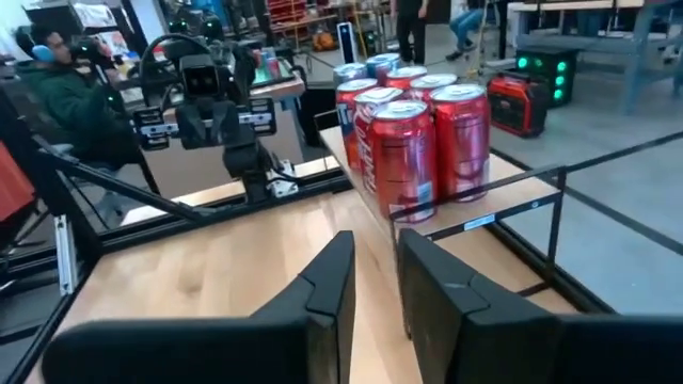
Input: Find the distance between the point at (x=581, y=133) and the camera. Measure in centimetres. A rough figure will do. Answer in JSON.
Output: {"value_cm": 288}
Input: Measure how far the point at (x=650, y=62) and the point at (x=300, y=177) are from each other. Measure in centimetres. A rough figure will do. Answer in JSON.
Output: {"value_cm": 426}
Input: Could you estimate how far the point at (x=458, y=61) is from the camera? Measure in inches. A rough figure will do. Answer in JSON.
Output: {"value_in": 177}
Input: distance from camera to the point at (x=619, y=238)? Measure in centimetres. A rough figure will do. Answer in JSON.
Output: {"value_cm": 168}
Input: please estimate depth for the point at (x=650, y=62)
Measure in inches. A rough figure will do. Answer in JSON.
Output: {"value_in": 134}
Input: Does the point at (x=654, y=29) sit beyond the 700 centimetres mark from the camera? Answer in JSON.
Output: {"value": false}
